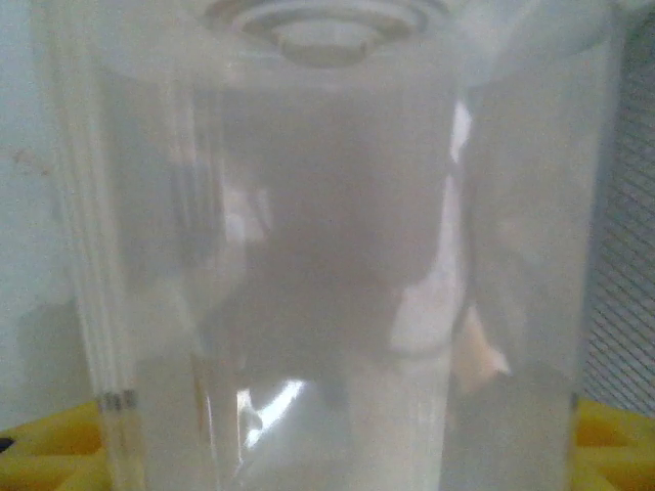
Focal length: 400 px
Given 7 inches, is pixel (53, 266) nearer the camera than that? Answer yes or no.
yes
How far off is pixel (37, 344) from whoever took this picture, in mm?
86 millimeters, roughly.
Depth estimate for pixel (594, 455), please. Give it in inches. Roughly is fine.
Close to 2 inches.
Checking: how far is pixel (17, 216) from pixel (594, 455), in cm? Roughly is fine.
Estimated: 11 centimeters.
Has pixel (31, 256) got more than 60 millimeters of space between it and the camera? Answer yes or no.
yes
